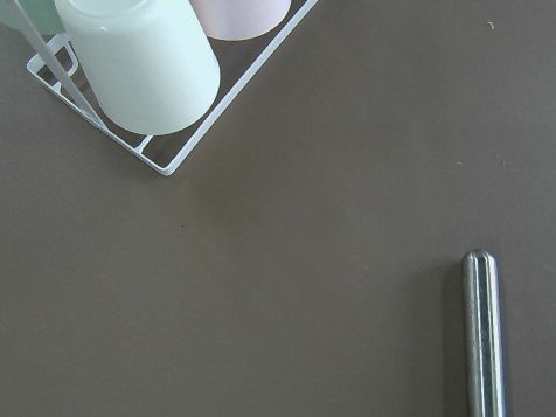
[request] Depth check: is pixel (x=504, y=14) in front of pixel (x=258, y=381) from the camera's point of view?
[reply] No
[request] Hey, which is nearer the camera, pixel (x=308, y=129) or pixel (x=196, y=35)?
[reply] pixel (x=196, y=35)
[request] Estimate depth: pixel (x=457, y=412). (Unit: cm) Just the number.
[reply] 36.8
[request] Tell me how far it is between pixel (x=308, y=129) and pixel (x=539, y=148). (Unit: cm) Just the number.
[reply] 18.0
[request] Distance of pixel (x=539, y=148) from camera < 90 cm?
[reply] Yes
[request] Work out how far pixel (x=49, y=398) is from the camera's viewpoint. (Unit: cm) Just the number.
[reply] 36.5
